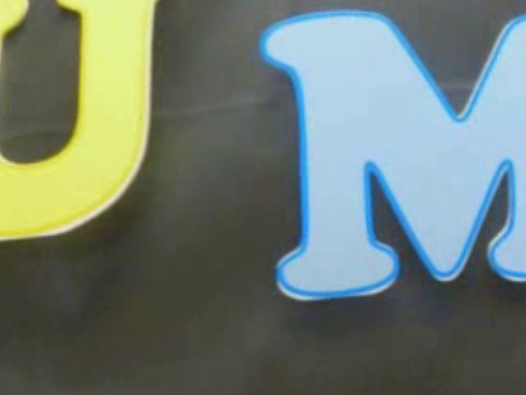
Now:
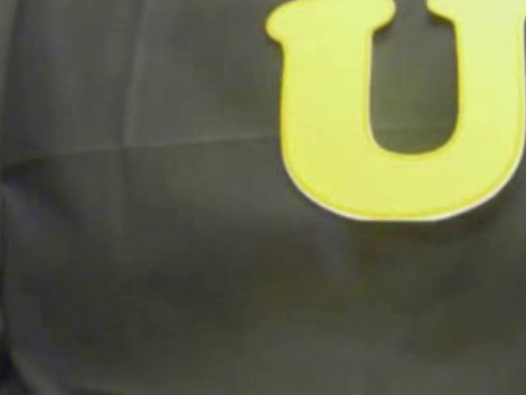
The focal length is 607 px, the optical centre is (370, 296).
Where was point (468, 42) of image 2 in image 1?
[93, 33]
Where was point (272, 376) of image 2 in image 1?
out of view
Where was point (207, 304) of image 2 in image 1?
out of view
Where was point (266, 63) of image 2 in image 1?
out of view
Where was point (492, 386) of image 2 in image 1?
out of view
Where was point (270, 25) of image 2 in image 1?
out of view
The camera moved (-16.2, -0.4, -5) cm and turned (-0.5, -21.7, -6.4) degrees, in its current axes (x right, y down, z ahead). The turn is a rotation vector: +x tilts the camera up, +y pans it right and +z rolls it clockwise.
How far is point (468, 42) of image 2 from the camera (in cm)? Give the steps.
In image 1: (93, 33)
Lens distortion: too large to triangulate
Depth by eye ~ 71.6 cm
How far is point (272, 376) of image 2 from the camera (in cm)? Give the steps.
In image 1: out of view, so can't triangulate
Depth by eye ~ 83.1 cm
